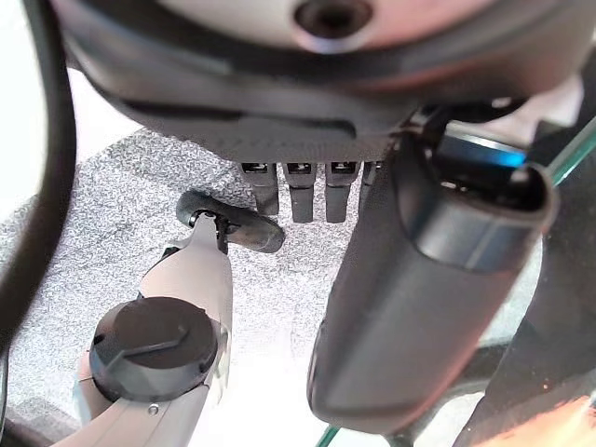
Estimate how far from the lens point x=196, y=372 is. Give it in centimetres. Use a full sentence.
The estimated depth of point x=196, y=372 from the camera is 20.6cm.

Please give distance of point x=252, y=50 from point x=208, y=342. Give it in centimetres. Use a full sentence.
Taking depth into account, point x=252, y=50 and point x=208, y=342 are 22.2cm apart.

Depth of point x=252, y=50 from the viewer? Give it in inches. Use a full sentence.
Point x=252, y=50 has a depth from the camera of 1.7in.

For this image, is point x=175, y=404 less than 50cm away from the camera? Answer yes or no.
yes

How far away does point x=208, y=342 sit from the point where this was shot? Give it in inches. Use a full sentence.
Measured from the camera, point x=208, y=342 is 8.7in away.

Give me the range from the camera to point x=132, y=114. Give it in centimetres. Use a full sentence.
The estimated depth of point x=132, y=114 from the camera is 5.7cm.

